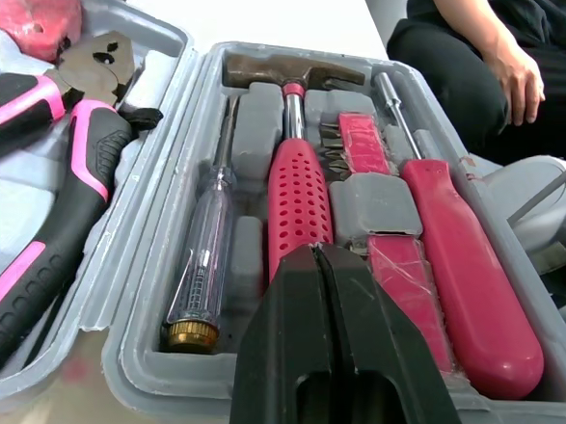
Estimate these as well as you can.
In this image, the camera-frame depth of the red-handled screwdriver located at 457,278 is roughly 11.2 centimeters.
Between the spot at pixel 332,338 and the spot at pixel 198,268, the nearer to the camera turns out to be the spot at pixel 332,338.
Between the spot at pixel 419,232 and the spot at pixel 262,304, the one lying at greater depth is the spot at pixel 419,232.
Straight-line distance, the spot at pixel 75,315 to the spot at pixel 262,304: 5.2 centimeters.
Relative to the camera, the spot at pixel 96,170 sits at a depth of 12.7 centimeters.
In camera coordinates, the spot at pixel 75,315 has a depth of 9.3 centimeters.
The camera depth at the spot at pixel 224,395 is 8.4 centimeters.
